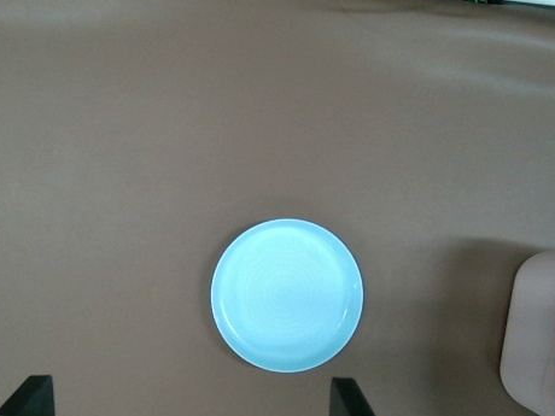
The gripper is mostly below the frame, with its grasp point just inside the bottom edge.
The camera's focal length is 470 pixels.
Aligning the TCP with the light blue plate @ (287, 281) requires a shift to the right.
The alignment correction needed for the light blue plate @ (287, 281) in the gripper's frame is 9.2 centimeters to the right and 4.2 centimeters down.
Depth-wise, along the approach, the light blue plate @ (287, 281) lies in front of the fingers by 41.6 centimeters.
